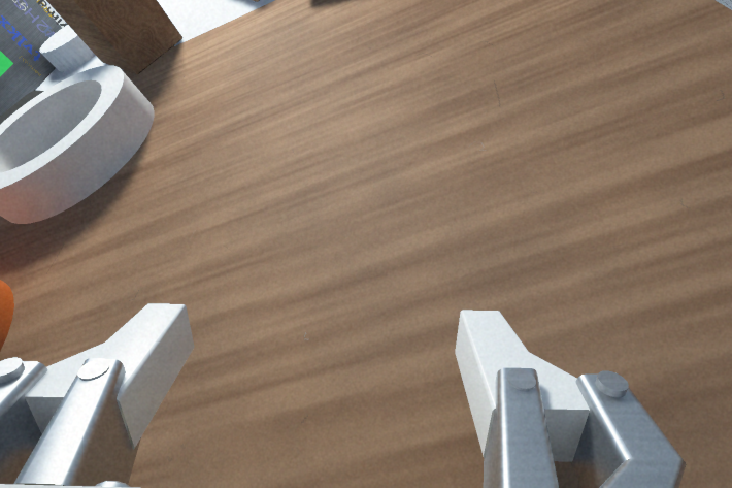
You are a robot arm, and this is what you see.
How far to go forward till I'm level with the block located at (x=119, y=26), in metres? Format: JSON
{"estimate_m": 0.230}
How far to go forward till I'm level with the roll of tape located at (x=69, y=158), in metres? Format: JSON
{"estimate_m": 0.120}
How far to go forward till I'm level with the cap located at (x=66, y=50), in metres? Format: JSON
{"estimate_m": 0.298}
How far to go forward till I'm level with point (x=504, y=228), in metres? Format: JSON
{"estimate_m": 0.035}
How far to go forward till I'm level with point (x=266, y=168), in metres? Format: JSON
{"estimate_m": 0.096}
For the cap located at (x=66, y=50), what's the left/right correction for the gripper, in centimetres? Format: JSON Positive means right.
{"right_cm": -24.4}
